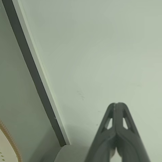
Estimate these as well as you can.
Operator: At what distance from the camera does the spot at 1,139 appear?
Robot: Approximately 0.439 meters.
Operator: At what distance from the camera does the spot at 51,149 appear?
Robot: Approximately 0.868 meters.
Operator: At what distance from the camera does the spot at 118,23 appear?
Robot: Approximately 0.586 meters.
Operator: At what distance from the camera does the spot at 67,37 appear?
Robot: Approximately 0.657 meters.
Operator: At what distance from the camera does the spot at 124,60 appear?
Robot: Approximately 0.631 meters.
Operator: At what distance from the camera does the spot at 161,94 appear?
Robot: Approximately 0.631 meters.
